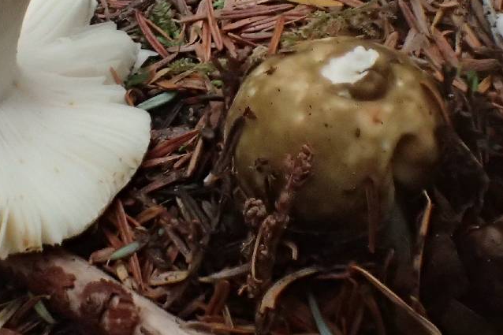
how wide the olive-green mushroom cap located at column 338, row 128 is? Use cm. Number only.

3.8

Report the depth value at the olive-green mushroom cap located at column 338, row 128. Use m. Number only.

0.153

